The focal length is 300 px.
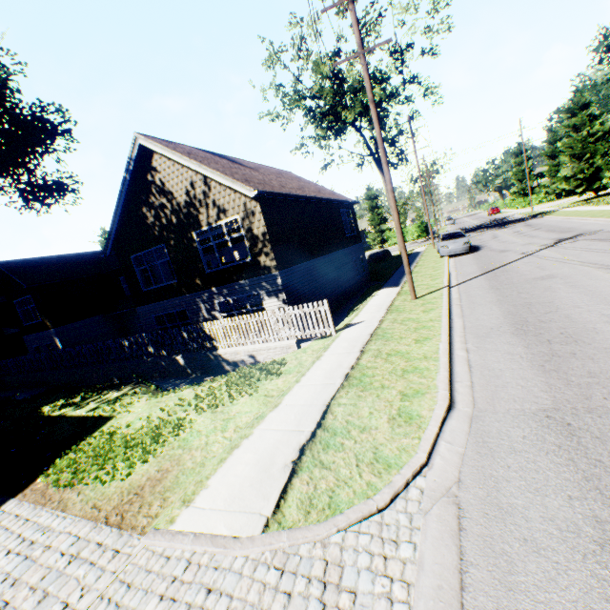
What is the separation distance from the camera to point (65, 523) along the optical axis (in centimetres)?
471

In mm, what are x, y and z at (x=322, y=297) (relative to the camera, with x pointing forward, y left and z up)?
(17328, -1002, 406)

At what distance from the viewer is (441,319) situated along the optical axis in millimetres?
8852

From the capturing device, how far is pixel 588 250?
1255cm

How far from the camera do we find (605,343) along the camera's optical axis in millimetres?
5543

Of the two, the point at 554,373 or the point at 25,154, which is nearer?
the point at 554,373

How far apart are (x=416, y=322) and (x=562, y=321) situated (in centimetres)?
340

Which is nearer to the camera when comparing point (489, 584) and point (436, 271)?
point (489, 584)

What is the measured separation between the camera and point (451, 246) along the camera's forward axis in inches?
799

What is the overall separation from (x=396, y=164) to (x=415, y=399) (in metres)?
34.9

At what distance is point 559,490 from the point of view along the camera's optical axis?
3115mm

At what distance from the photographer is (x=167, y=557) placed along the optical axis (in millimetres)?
3600

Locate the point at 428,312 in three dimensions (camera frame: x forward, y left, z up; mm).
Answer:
(9914, -4012, -232)

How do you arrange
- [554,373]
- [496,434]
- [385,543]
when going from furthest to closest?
1. [554,373]
2. [496,434]
3. [385,543]

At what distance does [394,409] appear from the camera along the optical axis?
514 cm

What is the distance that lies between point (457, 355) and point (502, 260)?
11316 mm

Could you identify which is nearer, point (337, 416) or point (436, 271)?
point (337, 416)

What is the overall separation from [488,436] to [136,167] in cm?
1784

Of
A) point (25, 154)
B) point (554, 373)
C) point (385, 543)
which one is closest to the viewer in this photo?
point (385, 543)

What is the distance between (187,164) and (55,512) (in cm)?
1290

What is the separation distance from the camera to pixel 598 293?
791 centimetres

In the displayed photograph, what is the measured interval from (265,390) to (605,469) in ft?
19.9

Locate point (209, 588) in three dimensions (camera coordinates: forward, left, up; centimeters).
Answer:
(306, 96, -285)
